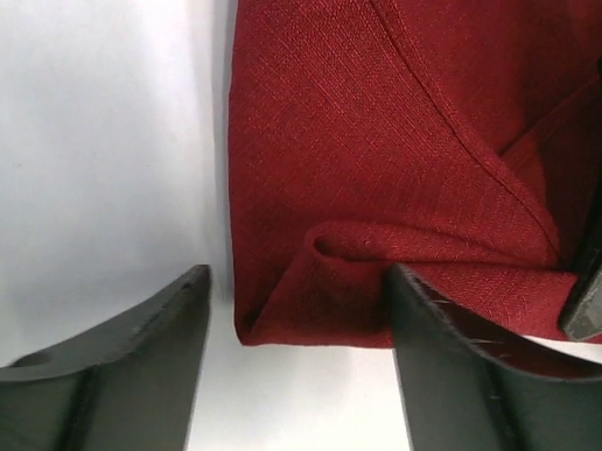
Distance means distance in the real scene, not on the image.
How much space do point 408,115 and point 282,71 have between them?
0.054m

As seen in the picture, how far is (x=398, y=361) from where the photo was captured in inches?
5.29

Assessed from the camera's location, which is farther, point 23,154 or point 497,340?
point 23,154

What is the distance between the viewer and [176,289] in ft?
0.391

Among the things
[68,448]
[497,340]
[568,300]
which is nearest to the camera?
[68,448]

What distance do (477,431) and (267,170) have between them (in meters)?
0.107

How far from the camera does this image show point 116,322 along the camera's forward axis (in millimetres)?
97

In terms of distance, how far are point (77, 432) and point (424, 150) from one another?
0.513ft

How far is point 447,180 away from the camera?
0.188 m

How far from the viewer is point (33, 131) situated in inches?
5.30

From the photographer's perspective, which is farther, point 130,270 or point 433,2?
point 433,2

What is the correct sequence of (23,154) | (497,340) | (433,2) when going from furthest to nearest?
(433,2) > (23,154) > (497,340)

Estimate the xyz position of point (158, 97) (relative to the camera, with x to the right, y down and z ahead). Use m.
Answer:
(-0.047, -0.042, 0.148)

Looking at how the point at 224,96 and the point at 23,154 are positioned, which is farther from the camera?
the point at 224,96

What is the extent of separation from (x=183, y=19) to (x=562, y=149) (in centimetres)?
17.5

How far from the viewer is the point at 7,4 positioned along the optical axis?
13.0 centimetres

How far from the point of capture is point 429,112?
0.591ft

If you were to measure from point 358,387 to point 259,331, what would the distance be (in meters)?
0.058

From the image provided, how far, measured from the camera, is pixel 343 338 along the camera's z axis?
162 mm

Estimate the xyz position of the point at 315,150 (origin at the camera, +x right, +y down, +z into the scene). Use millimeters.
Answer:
(5, -27, 165)

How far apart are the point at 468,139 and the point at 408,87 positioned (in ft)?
0.120

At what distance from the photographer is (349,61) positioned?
0.164 m

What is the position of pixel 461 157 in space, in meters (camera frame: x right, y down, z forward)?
(0.067, -0.028, 0.190)
